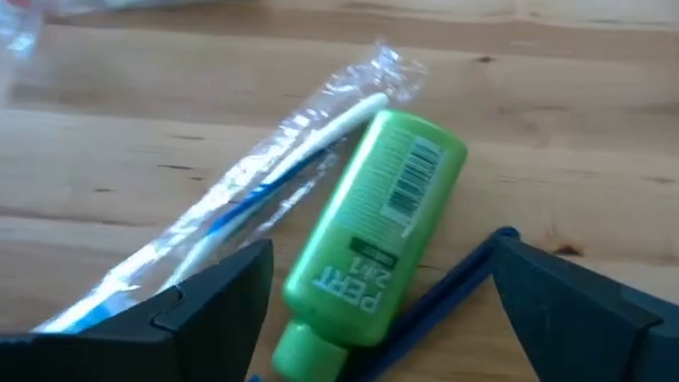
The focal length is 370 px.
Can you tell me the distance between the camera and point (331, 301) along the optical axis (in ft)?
0.39

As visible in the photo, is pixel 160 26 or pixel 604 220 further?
pixel 160 26

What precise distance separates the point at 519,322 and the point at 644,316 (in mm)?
33

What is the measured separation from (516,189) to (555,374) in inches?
3.40

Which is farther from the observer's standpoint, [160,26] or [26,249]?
[160,26]

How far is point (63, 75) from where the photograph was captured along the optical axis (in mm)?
167

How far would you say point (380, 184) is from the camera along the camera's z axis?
0.417ft

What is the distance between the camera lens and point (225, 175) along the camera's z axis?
6.06 inches

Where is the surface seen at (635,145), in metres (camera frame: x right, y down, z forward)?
(0.127, -0.020, 0.153)

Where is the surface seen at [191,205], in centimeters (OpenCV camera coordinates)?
(-6.0, 0.6, 15.1)

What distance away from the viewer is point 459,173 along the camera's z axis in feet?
0.45

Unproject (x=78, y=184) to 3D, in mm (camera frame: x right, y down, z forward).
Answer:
(-107, -3, 155)

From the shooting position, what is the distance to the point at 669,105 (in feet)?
0.51

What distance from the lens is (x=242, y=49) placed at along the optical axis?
16.8 cm

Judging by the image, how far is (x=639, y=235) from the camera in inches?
5.65

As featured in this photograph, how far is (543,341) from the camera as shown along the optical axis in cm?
8.1

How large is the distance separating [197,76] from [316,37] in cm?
5.6

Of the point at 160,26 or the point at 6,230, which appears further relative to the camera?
the point at 160,26

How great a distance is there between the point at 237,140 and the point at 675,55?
202 mm

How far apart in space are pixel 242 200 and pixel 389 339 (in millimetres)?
78

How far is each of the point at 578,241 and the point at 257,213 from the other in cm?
12.9
